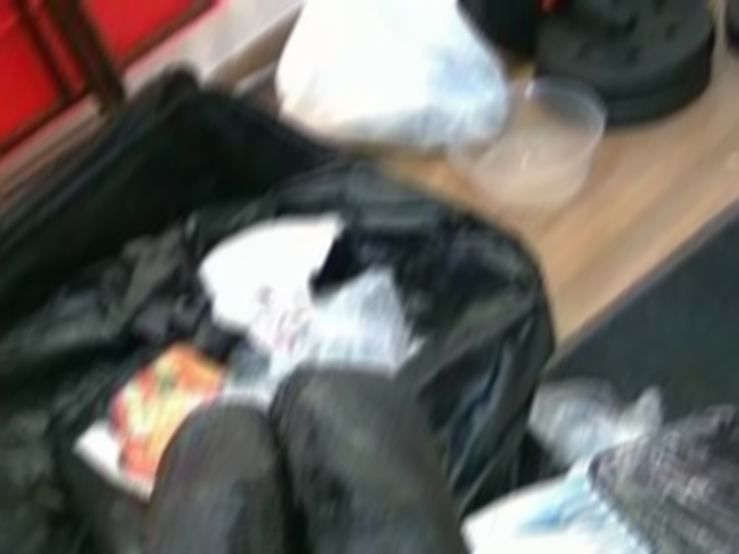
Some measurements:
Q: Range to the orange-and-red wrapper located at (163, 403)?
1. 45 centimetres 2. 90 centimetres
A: 2. 90 centimetres
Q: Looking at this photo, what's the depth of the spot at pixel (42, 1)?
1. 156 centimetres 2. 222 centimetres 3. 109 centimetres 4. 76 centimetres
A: 3. 109 centimetres
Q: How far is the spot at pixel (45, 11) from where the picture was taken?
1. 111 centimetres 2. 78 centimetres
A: 1. 111 centimetres
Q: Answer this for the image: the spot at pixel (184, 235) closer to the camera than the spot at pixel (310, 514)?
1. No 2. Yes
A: 1. No
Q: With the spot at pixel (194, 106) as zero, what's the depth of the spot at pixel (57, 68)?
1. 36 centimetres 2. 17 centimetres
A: 2. 17 centimetres
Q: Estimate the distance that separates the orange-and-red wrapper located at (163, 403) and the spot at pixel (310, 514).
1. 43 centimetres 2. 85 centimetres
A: 2. 85 centimetres
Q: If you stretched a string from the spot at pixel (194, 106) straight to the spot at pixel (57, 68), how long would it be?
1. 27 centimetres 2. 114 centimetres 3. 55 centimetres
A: 1. 27 centimetres
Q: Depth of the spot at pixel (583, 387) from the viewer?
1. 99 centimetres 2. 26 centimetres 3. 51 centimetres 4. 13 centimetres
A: 1. 99 centimetres
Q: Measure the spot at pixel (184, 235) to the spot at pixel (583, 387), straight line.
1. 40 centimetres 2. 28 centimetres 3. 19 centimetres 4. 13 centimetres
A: 1. 40 centimetres
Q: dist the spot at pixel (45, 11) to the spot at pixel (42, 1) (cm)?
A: 2 centimetres
